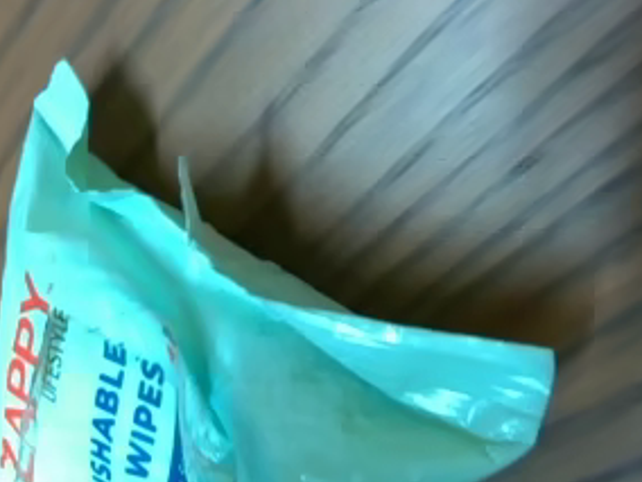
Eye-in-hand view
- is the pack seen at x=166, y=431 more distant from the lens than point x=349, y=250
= no
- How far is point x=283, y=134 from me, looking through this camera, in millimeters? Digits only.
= 107
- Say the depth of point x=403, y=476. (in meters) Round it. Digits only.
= 0.08
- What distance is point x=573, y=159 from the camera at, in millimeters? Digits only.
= 97
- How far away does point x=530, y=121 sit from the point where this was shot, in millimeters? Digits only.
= 97
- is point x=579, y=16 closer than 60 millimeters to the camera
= no
